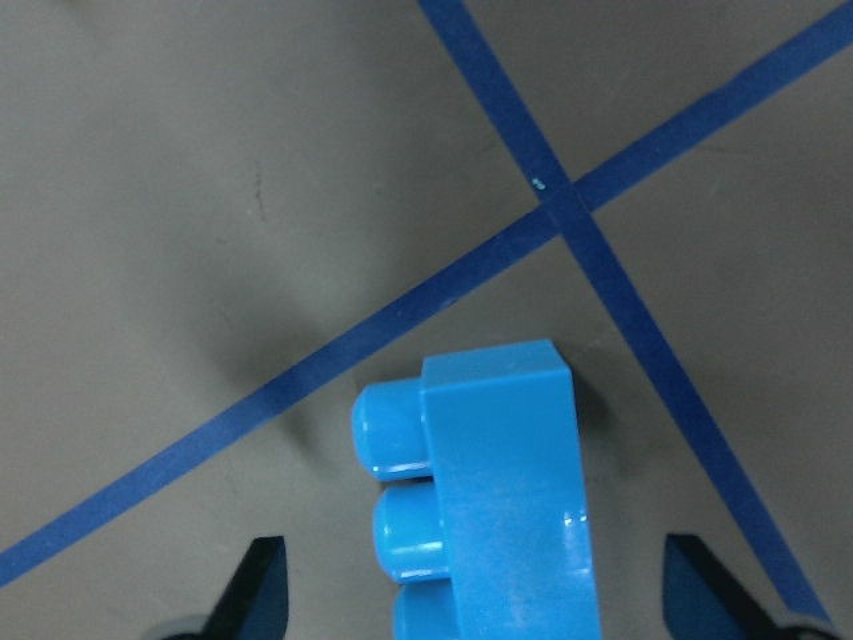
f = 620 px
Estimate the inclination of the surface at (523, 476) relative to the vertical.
87°
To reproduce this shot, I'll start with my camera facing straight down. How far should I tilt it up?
12°
